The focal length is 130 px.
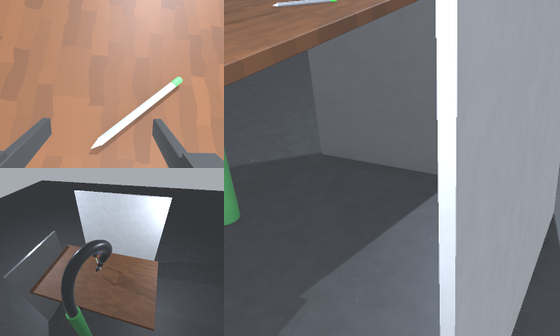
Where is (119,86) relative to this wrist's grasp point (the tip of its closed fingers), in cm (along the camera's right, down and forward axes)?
(1.9, -3.6, 4.7)

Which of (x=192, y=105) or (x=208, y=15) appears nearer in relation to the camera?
(x=192, y=105)

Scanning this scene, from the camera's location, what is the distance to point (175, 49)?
0.185 meters

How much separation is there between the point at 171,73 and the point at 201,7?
133mm

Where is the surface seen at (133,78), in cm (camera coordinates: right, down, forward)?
(2.8, -0.8, 16.9)

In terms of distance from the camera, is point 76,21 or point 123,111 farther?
point 76,21

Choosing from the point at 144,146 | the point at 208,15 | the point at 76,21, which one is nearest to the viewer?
the point at 144,146

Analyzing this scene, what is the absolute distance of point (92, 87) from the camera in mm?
162

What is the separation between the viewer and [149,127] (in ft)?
0.510

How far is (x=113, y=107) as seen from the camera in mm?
158

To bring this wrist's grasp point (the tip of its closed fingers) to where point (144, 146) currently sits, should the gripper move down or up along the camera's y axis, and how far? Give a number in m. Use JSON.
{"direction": "down", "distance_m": 0.034}

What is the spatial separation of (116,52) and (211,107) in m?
0.146

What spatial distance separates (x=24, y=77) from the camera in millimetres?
159

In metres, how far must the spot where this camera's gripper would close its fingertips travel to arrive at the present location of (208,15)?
0.239

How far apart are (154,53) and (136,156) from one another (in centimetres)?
13.5

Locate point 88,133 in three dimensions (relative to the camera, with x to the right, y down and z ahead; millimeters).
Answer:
(-28, 58, 149)

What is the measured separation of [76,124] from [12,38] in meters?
0.144

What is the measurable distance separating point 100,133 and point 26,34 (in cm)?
16.5

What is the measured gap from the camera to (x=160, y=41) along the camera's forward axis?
7.32 inches

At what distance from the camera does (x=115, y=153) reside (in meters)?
0.146

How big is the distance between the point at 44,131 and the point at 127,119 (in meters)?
0.086

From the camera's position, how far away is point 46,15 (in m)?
0.183

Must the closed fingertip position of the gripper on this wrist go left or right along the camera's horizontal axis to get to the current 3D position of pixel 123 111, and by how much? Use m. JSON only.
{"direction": "right", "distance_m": 0.024}

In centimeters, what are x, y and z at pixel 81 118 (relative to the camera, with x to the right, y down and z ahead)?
(-3.6, 4.1, 15.2)

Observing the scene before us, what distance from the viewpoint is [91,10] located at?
19.0 centimetres

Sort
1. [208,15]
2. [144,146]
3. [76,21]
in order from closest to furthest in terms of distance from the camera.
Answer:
[144,146]
[76,21]
[208,15]

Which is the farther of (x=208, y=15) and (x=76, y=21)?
(x=208, y=15)
